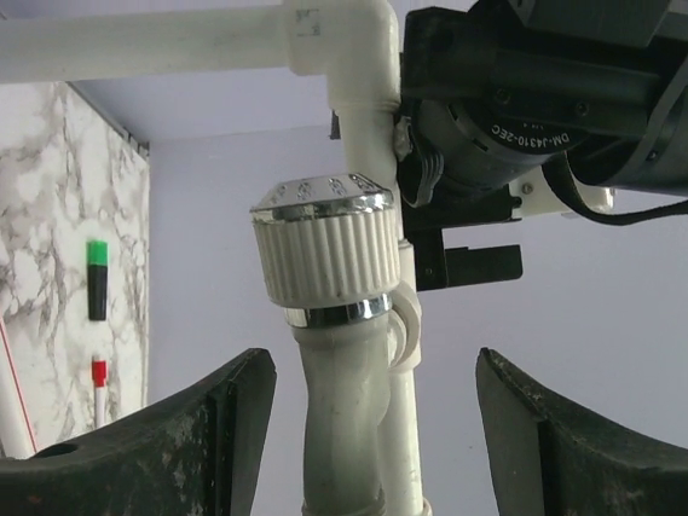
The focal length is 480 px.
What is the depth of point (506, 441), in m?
0.10
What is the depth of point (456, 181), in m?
0.21
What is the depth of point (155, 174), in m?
0.82
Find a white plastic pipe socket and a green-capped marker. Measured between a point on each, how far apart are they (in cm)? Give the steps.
White plastic pipe socket: pixel (327, 235), depth ≈ 11.4 cm
Green-capped marker: pixel (98, 248), depth ≈ 61.8 cm
Gap in the image plane ≈ 37.2 cm
Depth gap = 61.8 − 11.4 = 50.4 cm
Straight-line distance = √(gap in the image plane² + depth gap²) = √(37.2² + 50.4²) = 62.6 cm
